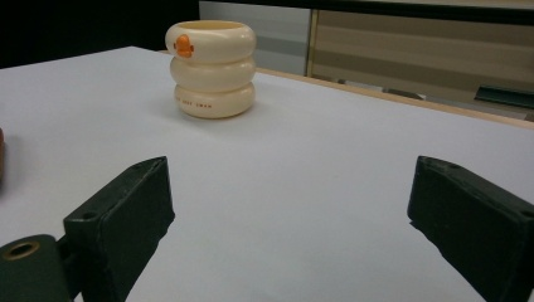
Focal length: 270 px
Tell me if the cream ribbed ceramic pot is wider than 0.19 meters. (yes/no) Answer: no
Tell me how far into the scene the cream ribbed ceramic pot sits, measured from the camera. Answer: about 0.279 meters
